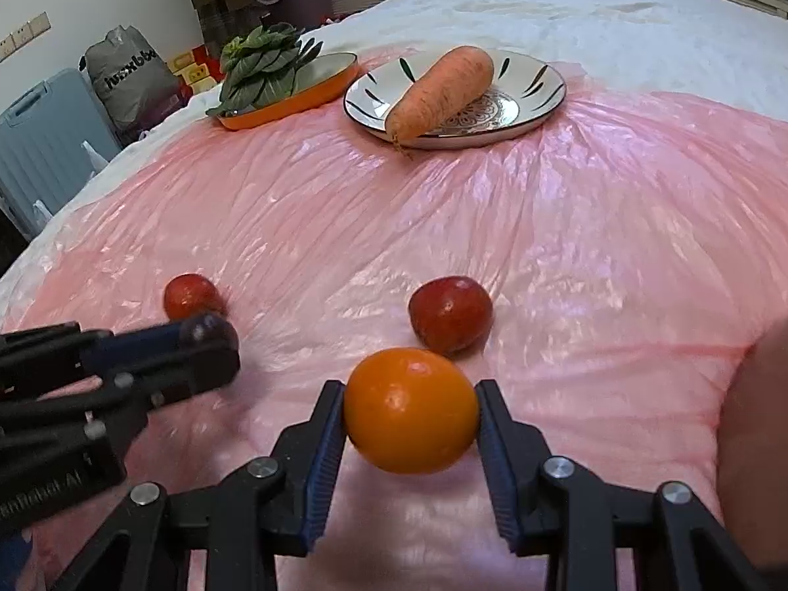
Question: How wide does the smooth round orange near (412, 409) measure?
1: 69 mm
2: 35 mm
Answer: 2: 35 mm

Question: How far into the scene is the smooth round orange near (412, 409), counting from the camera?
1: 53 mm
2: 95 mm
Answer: 2: 95 mm

